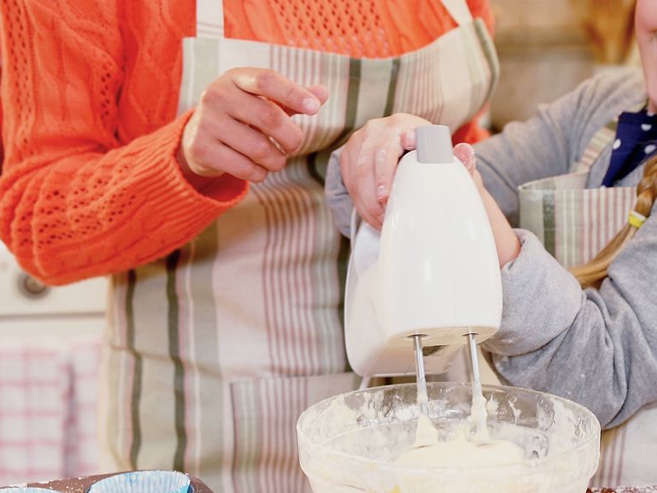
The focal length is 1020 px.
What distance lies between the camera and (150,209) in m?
0.92

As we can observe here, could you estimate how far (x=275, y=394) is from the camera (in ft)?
3.52

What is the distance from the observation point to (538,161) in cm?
113

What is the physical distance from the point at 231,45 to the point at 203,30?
0.10ft

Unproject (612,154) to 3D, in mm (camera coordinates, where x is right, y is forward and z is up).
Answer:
(282, 1015, 91)

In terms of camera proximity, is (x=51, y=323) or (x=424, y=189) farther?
(x=51, y=323)

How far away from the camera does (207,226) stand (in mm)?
1028

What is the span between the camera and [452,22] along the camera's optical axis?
1.12m

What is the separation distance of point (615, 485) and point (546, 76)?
1.50 meters

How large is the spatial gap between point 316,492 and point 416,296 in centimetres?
15

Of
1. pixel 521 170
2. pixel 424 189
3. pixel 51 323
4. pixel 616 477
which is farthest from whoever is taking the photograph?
pixel 51 323

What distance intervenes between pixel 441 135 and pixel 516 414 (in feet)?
0.74

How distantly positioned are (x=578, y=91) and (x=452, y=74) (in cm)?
16

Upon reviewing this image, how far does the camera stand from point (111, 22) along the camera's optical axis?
0.97 metres

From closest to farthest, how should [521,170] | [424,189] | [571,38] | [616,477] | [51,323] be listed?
1. [424,189]
2. [616,477]
3. [521,170]
4. [51,323]
5. [571,38]

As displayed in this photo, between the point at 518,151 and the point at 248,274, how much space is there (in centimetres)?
33

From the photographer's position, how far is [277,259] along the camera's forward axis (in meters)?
1.07

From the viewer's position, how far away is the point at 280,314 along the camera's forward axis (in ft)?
3.51

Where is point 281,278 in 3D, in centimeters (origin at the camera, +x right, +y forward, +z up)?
(-5, 107, -3)

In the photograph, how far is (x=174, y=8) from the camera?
3.21ft

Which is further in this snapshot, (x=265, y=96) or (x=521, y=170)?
(x=521, y=170)

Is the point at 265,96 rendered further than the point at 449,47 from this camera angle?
No

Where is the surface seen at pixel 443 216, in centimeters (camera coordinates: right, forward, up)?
(7, 64, 2)
